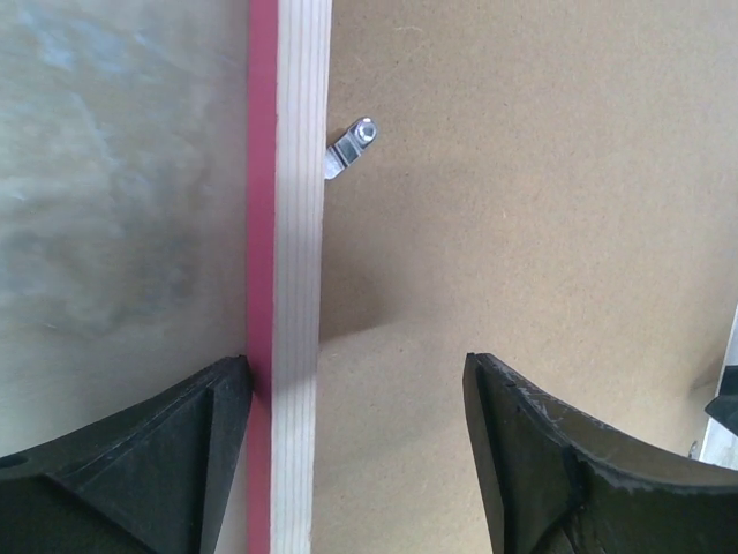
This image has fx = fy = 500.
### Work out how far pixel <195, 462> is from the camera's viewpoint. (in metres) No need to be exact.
0.11 meters

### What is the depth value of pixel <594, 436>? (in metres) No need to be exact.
0.08 meters

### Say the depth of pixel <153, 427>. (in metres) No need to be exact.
0.09 meters

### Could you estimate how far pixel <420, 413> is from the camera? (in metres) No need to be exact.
0.19 meters

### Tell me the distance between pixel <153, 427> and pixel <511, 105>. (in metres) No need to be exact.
0.16 meters

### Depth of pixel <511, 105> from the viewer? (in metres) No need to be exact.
0.18 meters

